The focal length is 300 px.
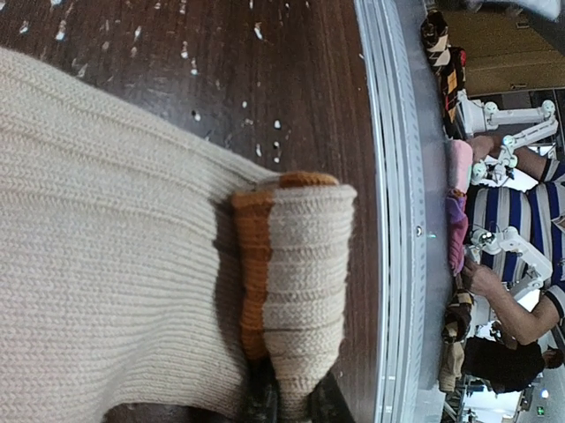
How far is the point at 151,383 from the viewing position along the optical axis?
0.06m

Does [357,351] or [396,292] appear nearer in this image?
[357,351]

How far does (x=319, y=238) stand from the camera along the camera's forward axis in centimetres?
7.5

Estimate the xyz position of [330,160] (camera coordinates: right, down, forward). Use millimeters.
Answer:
(20, -29, 142)

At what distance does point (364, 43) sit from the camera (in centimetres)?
19.1

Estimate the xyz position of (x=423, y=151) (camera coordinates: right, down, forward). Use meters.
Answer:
(0.149, -0.078, 0.304)

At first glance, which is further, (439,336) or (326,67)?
(439,336)

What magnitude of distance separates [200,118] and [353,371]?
0.521ft

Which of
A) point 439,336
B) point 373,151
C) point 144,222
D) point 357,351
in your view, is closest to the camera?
point 144,222

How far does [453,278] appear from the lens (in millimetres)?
507

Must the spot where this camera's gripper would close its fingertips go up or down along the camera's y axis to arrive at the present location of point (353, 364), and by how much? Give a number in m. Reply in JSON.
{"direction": "down", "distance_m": 0.033}

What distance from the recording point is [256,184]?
0.09 meters

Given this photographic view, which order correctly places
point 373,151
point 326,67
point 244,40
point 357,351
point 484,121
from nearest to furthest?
1. point 244,40
2. point 326,67
3. point 357,351
4. point 373,151
5. point 484,121

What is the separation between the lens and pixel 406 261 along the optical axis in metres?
0.24

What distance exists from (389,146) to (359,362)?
15.7 cm

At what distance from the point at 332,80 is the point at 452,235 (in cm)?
38.6

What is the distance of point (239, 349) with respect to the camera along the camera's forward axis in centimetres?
8.1

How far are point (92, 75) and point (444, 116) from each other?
1.842 feet

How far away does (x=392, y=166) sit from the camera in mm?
219

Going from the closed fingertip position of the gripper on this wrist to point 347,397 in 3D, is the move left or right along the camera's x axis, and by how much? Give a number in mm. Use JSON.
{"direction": "right", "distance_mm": 33}

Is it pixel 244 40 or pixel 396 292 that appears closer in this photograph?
pixel 244 40

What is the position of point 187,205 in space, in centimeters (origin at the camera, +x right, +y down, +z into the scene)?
(-2.6, -0.4, 7.2)

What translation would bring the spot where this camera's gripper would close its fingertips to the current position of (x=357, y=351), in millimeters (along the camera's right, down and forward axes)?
(40, 27, 73)

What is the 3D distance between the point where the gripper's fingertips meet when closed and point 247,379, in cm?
1.9

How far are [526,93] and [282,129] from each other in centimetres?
316.7

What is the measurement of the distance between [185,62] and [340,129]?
9.5 cm

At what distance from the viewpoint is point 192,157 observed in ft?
0.25
